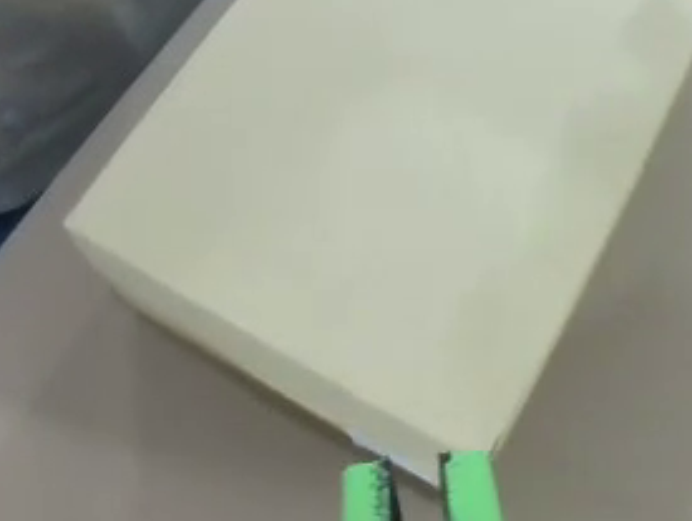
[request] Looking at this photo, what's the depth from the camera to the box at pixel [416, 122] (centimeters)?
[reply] Roughly 41.3cm.
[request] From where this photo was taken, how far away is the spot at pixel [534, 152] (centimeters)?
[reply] Maybe 40.4cm.
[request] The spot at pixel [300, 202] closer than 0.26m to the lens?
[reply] No.
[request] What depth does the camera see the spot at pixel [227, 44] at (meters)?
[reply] 0.431m, roughly.
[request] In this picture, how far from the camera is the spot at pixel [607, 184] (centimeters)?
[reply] Somewhere near 39.7cm.
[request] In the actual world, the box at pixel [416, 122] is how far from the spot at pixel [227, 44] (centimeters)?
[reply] Around 10.1cm.
